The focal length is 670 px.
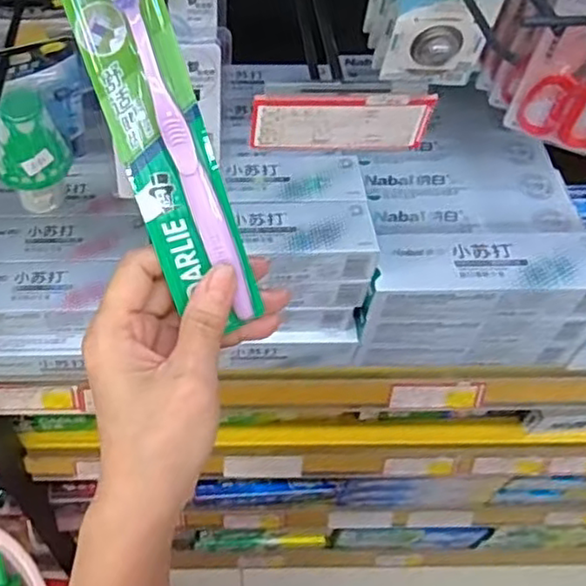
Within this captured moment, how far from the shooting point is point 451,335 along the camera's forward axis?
2.127ft

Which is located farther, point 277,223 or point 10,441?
point 10,441

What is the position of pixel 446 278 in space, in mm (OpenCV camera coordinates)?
(126, -15, 586)

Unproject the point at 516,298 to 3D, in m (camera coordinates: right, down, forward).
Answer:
(0.186, 0.002, 0.601)

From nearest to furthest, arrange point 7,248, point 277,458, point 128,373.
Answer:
point 128,373, point 7,248, point 277,458

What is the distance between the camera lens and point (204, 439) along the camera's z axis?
0.955ft

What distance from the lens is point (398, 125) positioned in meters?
0.348

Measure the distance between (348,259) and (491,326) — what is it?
16.6 cm

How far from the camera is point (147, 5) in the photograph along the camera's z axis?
0.264 metres

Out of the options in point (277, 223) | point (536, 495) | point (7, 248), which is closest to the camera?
point (277, 223)

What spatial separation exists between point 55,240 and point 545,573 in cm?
132.1

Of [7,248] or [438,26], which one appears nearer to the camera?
[438,26]

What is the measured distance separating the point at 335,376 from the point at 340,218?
195 millimetres

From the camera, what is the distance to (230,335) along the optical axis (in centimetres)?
33.9

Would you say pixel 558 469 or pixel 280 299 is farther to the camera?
pixel 558 469

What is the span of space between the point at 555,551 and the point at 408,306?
2.942 ft

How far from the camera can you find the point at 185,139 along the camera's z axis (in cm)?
28.2

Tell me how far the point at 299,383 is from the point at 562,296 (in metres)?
0.258

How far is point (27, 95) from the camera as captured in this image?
0.408 metres

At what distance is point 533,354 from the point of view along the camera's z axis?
0.689m

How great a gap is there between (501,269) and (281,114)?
12.97 inches

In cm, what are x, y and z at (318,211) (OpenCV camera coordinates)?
(2.0, -7.0, 56.2)

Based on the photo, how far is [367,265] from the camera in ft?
1.852
